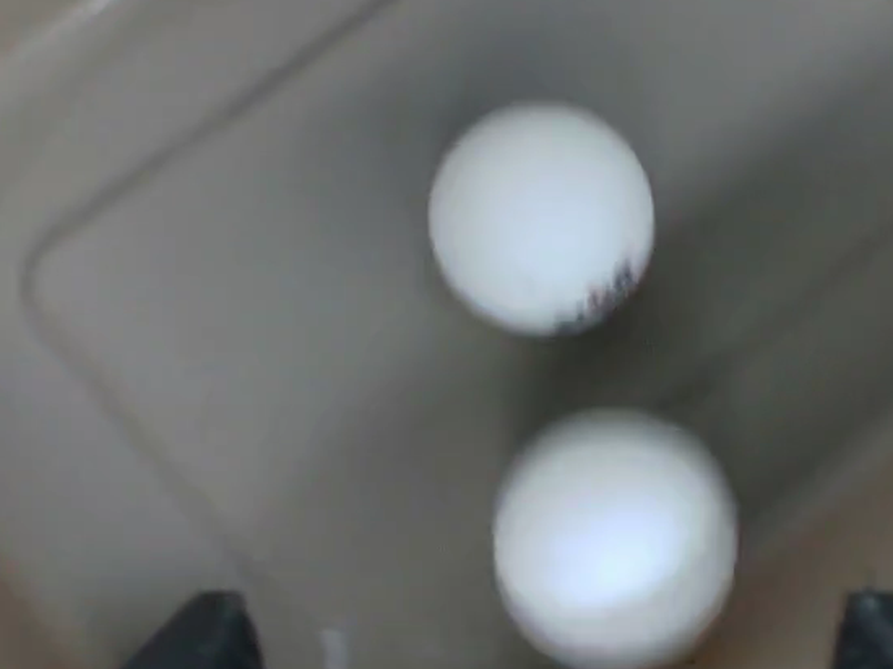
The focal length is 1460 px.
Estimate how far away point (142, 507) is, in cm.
26.9
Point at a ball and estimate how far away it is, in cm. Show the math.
Location: (538, 205)
Edge pixels: (541, 104), (541, 335)
Size in pixels = 335 − 104 = 231 px
Actual size ≈ 4.0 cm
Distance from the camera = focal length × actual size ÷ size in pixels = 1460 × 4.0 ÷ 231 = 25.3 cm
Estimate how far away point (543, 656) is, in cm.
27.1
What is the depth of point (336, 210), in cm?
28.2
